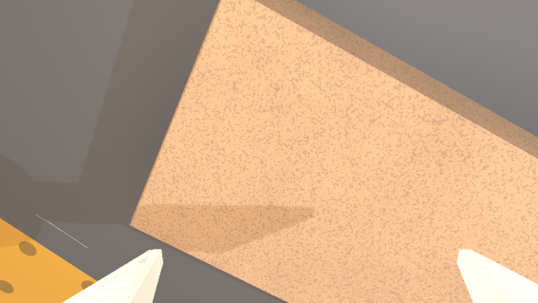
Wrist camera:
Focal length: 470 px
Aiming the tool tip at the box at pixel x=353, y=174 without moving forward requires 0.8 in to the right and 0.4 in up.
The fingertips would come level with the box after a forward move of 1.8 in.
